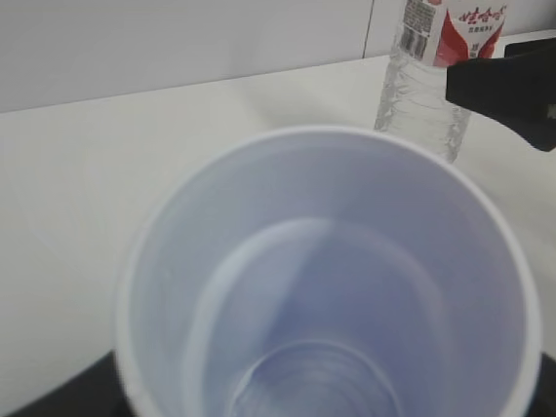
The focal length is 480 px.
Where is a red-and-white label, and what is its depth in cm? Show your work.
Pixel: (450, 28)
Edges: (404, 17), (499, 36)
Size in the image = √((499 − 404)² + (36 − 17)²) = 97 px
True size ≈ 6.0 cm
Depth = focal length × true size ÷ size in the image = 480 × 6.0 ÷ 97 = 29.7 cm
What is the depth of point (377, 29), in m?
0.565
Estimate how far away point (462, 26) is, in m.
0.291
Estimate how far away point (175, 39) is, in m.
0.445
